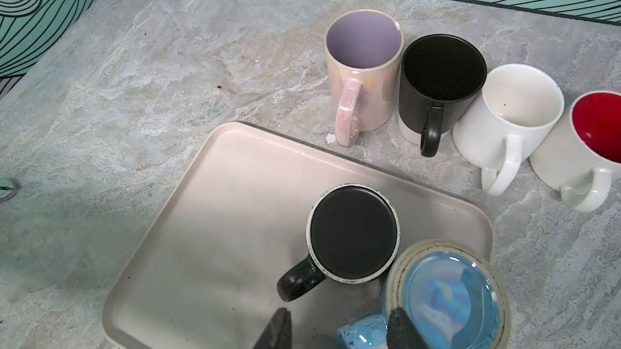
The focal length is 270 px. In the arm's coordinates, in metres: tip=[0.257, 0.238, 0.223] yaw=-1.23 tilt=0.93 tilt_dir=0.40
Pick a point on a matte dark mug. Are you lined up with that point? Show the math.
Matte dark mug: at (352, 227)
Spot straight below the gripper: (348, 319)
Gap right in the image ≈ 0.005 m
Gap up in the image ≈ 0.066 m
Image right, in the arm's axes = (cos(yaw), sin(yaw)) = (cos(-1.23), sin(-1.23)) = (0.334, -0.942)
Image up, in the arm's axes = (-sin(yaw), cos(yaw)) = (0.942, 0.334)
Move = gap right * image right + gap up * image up = 0.005 * (0.334, -0.942) + 0.066 * (0.942, 0.334) = (0.064, 0.017) m
New position = tip + move = (0.257, 0.238) + (0.064, 0.017) = (0.321, 0.255) m
Length of the move = sqrt(0.064^2 + 0.017^2) = 0.066 m
Lined up (within 0.02 m)? 0.066 >= 0.02, so no
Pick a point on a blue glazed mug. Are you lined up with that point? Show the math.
Blue glazed mug: at (443, 284)
Spot straight below the gripper: (348, 319)
Gap right in the image ≈ 0.069 m
Gap up in the image ≈ 0.022 m
Image right, in the arm's axes = (cos(yaw), sin(yaw)) = (cos(-1.23), sin(-1.23)) = (0.334, -0.942)
Image up, in the arm's axes = (-sin(yaw), cos(yaw)) = (0.942, 0.334)
Move = gap right * image right + gap up * image up = 0.069 * (0.334, -0.942) + 0.022 * (0.942, 0.334) = (0.044, -0.058) m
New position = tip + move = (0.257, 0.238) + (0.044, -0.058) = (0.301, 0.180) m
Length of the move = sqrt(0.044^2 + (-0.058)^2) = 0.073 m
Lined up (within 0.02 m)? 0.073 >= 0.02, so no
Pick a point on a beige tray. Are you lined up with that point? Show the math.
Beige tray: at (194, 300)
Spot straight below the gripper: (348, 319)
Gap right in the image ≈ -0.172 m
Gap up in the image ≈ 0.014 m
Image right, in the arm's axes = (cos(yaw), sin(yaw)) = (cos(-1.23), sin(-1.23)) = (0.334, -0.942)
Image up, in the arm's axes = (-sin(yaw), cos(yaw)) = (0.942, 0.334)
Move = gap right * image right + gap up * image up = -0.172 * (0.334, -0.942) + 0.014 * (0.942, 0.334) = (-0.044, 0.167) m
New position = tip + move = (0.257, 0.238) + (-0.044, 0.167) = (0.213, 0.405) m
Length of the move = sqrt((-0.044)^2 + 0.167^2) = 0.173 m
Lined up (within 0.02 m)? 0.173 >= 0.02, so no
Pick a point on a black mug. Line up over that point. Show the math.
Black mug: at (443, 73)
Spot straight below the gripper: (348, 319)
Gap right in the image ≈ 0.121 m
Gap up in the image ≈ 0.254 m
Image right, in the arm's axes = (cos(yaw), sin(yaw)) = (cos(-1.23), sin(-1.23)) = (0.334, -0.942)
Image up, in the arm's axes = (-sin(yaw), cos(yaw)) = (0.942, 0.334)
Move = gap right * image right + gap up * image up = 0.121 * (0.334, -0.942) + 0.254 * (0.942, 0.334) = (0.280, -0.029) m
New position = tip + move = (0.257, 0.238) + (0.280, -0.029) = (0.537, 0.209) m
Length of the move = sqrt(0.280^2 + (-0.029)^2) = 0.281 m
Lined up before moving (within 0.02 m)? 0.281 >= 0.02, so no
